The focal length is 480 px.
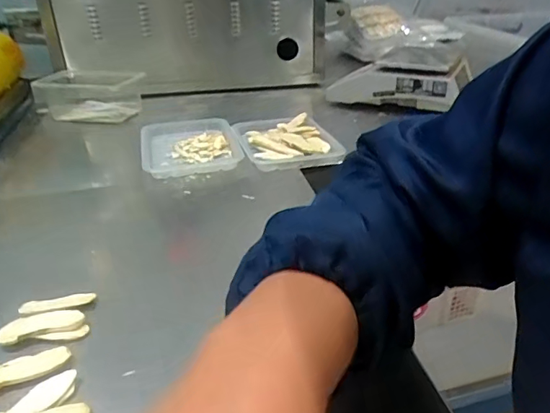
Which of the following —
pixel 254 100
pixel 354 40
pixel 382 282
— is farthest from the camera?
pixel 354 40

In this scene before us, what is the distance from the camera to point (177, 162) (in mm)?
702

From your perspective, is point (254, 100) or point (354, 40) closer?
point (254, 100)

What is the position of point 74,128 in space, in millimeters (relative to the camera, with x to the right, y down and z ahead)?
(-361, -141, 903)

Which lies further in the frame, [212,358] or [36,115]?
[36,115]

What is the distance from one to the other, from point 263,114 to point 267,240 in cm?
78.2

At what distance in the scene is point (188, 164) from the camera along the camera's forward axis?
68.7 centimetres

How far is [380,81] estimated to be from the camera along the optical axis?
86.8cm

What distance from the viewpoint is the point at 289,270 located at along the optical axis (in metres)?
0.24

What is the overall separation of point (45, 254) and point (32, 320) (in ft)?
0.37

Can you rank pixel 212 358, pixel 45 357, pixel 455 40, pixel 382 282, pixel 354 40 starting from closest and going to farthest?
pixel 212 358 → pixel 382 282 → pixel 45 357 → pixel 354 40 → pixel 455 40

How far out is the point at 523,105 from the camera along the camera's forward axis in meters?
0.24

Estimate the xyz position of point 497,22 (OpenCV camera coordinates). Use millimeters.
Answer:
(810, -667, 1710)

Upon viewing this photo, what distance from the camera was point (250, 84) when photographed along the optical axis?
102.9cm

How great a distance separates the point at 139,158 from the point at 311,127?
29.5 centimetres

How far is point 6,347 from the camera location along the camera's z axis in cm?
38.1

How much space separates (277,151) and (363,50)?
0.64 meters

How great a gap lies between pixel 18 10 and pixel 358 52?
0.80 m

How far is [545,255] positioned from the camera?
201mm

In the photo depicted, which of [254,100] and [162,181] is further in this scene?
[254,100]

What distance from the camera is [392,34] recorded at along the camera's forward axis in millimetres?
1240

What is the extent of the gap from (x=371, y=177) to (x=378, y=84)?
0.62 meters

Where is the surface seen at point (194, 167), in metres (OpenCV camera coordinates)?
(-0.110, -0.054, 0.675)
